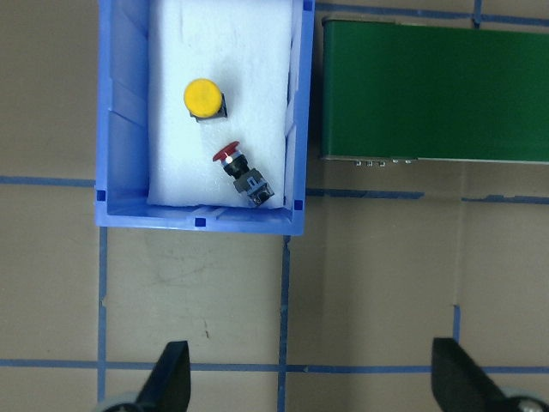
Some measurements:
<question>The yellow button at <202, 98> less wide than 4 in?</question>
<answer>Yes</answer>
